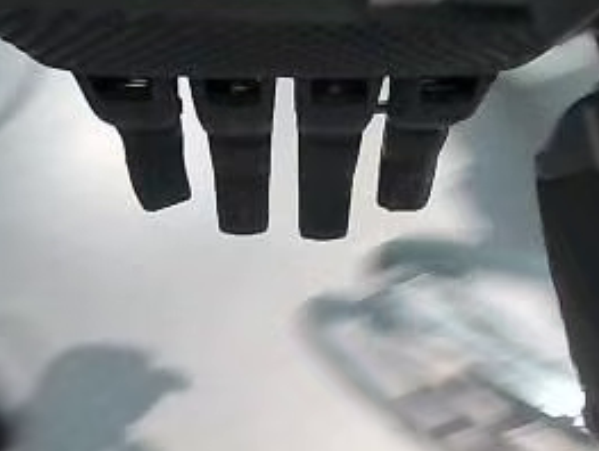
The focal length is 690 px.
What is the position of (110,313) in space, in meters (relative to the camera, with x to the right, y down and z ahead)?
(-0.165, 0.077, 0.600)

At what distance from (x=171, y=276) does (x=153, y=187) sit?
47.1 centimetres

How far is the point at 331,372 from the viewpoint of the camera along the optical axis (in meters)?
0.637

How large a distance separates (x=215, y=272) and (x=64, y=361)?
15.2cm

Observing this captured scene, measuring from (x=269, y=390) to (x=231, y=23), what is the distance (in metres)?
0.584

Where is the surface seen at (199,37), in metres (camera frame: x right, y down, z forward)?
(-0.010, -0.018, 0.070)

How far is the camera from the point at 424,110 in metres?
0.113

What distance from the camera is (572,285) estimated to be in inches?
3.36

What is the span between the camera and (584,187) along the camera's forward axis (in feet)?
0.252

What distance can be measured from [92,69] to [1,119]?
57.0cm

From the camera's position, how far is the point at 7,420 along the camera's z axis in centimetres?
56.0

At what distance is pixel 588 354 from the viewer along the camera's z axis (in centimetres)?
8.8

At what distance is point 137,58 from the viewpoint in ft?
0.253

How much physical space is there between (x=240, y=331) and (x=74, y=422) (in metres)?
0.165

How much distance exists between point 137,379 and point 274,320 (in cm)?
13.5

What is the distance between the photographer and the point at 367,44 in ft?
0.228

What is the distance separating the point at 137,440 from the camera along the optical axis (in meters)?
0.587

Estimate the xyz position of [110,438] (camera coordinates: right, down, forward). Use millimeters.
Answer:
(-164, 185, 581)
